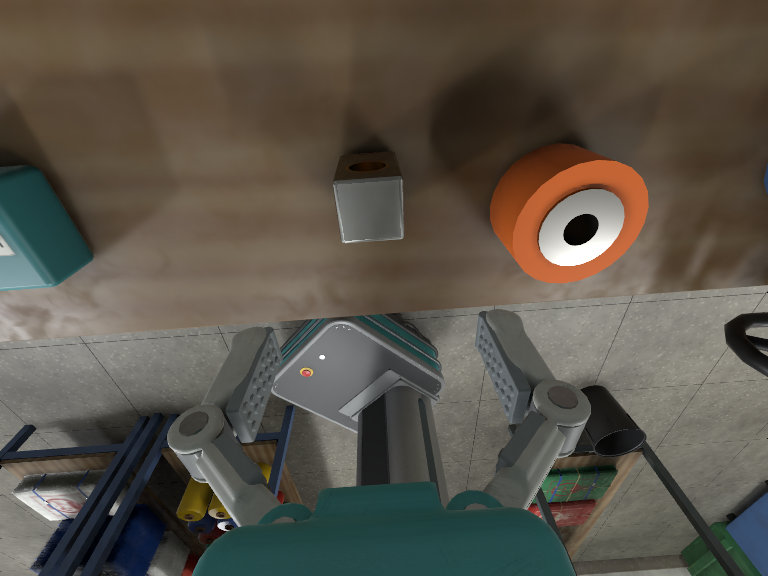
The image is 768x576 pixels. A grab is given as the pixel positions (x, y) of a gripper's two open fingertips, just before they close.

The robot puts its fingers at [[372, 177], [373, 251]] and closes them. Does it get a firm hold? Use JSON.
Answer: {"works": false, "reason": "finger_hits_object"}

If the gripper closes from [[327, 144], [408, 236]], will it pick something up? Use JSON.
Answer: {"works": true}

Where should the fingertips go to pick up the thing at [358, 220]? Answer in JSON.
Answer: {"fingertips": [[324, 199], [415, 190]]}

